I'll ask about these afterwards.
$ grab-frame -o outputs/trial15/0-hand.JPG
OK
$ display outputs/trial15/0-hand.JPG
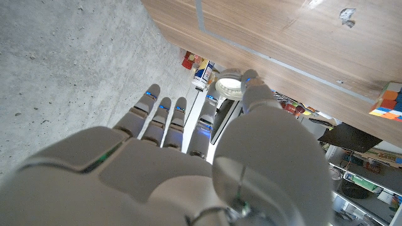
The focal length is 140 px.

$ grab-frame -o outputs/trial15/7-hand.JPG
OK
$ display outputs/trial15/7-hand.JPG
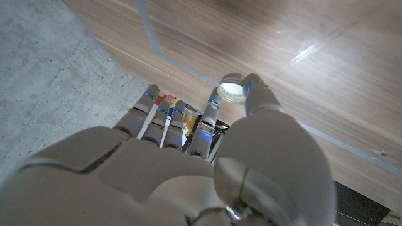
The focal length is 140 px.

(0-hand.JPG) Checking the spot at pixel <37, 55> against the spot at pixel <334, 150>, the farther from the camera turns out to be the spot at pixel <334, 150>.
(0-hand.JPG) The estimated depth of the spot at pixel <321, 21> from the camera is 24.4 cm.
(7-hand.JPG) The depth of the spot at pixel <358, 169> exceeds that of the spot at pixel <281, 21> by 19.7 cm.
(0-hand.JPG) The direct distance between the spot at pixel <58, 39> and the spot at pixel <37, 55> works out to 5.0 cm.
